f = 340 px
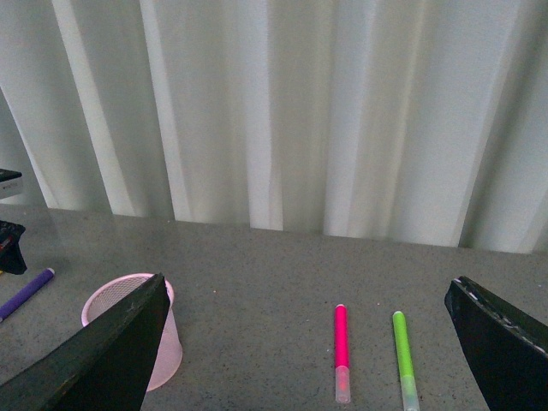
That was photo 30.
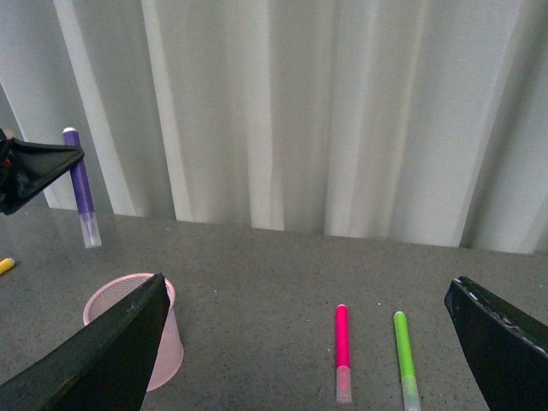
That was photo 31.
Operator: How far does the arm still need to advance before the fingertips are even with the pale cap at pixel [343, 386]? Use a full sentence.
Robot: Depth-wise, along the approach, the pale cap at pixel [343, 386] lies in front of the fingers by 14.7 cm.
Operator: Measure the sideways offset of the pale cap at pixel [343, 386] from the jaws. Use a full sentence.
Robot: The lateral offset of the pale cap at pixel [343, 386] from the gripper fingertips is 6.7 cm right.
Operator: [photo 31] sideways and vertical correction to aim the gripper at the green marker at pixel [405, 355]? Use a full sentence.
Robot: The sideways and vertical offset from the gripper's axis to the green marker at pixel [405, 355] is 14.4 cm right and 27.5 cm down.
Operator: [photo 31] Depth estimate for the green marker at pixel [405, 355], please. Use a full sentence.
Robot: The camera sees the green marker at pixel [405, 355] at a depth of 39.4 cm.
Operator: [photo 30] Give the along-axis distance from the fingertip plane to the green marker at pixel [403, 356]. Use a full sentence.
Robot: The approach-axis offset between the TCP and the green marker at pixel [403, 356] is 18.0 cm.
